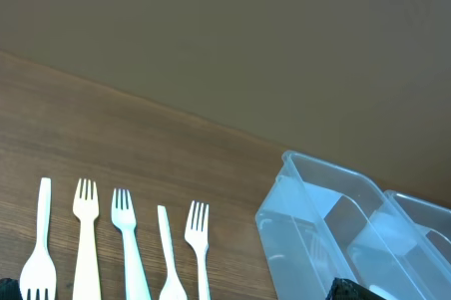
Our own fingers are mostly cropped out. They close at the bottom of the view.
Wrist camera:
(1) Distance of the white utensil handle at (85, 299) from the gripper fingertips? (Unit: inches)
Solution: I estimate 7.3 inches.
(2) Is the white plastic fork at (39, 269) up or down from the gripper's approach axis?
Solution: It's down.
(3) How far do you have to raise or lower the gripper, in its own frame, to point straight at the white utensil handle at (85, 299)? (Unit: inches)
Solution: Go 4.9 inches down.
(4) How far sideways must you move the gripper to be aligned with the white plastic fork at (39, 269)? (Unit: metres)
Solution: Looks like 0.111 metres to the left.
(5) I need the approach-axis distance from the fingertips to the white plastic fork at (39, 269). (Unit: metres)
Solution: Around 0.130 metres forward.
